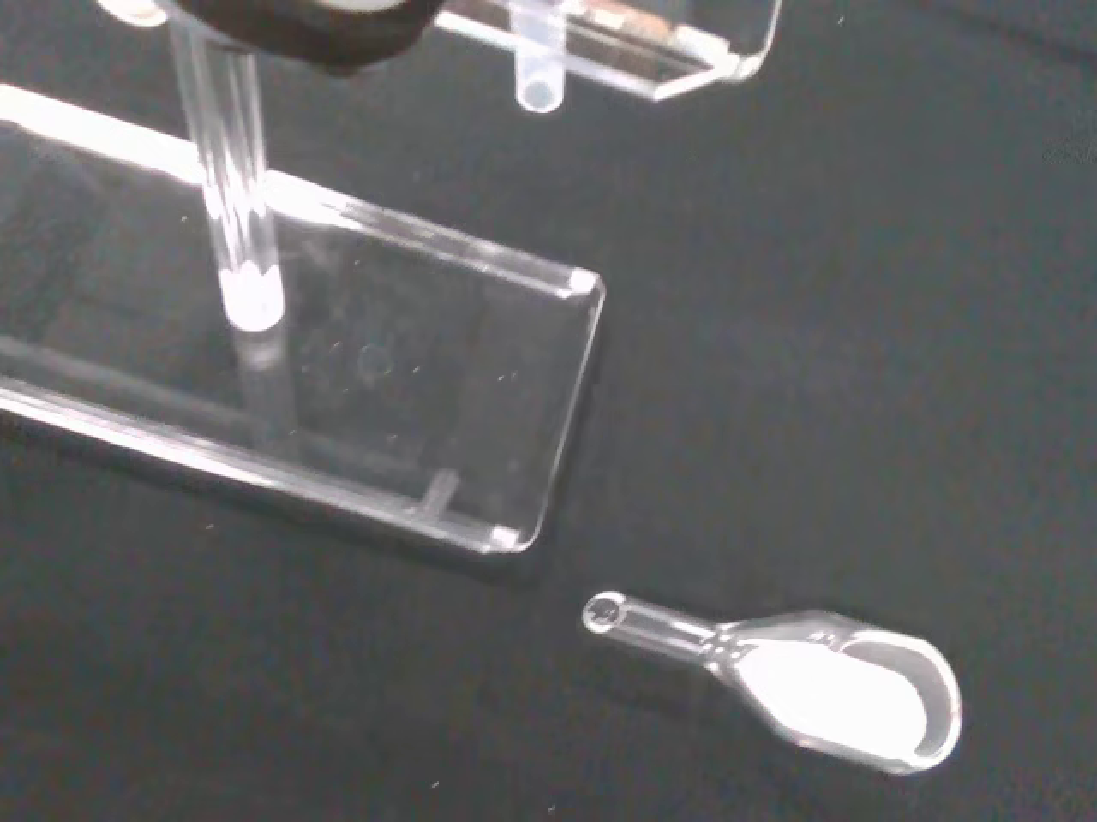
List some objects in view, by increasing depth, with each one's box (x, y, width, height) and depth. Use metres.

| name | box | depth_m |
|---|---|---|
| clear glass scoop | [581, 593, 381, 181] | 0.294 |
| clear plastic tray | [0, 86, 603, 467] | 0.318 |

